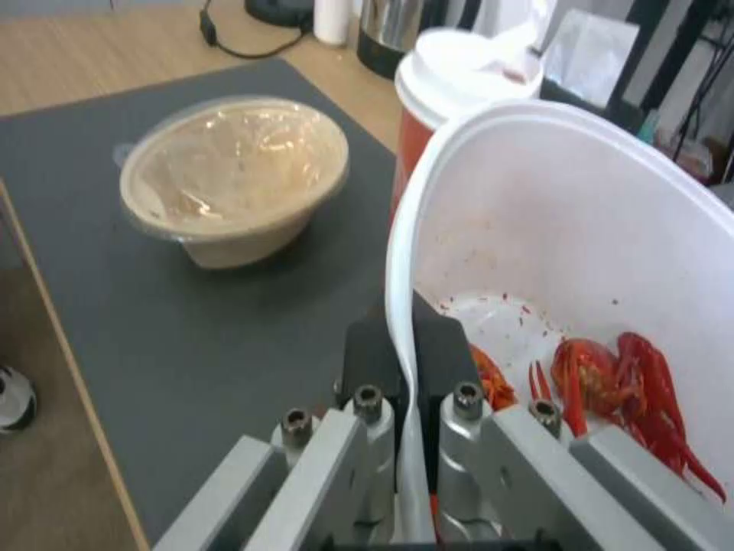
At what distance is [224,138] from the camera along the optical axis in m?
0.395

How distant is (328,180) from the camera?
1.153ft

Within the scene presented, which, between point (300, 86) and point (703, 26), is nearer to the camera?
point (300, 86)

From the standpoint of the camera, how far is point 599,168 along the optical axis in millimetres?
192

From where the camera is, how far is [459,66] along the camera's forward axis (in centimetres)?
20.5

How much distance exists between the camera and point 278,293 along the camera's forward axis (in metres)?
0.361

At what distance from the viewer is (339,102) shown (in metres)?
0.604

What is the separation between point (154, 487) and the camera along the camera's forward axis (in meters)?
0.251

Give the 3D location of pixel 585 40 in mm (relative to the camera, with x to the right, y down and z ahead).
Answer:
(304, -248, 512)

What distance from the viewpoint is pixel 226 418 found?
0.286 metres

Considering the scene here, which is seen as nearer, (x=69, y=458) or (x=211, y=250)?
(x=211, y=250)

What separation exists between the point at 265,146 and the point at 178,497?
10.82 inches

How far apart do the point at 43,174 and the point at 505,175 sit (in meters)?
0.473

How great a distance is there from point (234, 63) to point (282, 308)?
1.384ft

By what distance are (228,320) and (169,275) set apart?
0.073 metres

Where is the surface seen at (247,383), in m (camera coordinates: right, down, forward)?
(-0.098, 0.065, 0.305)

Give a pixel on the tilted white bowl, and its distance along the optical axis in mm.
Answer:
[582, 229], 202 mm

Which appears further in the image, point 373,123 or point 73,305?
point 373,123
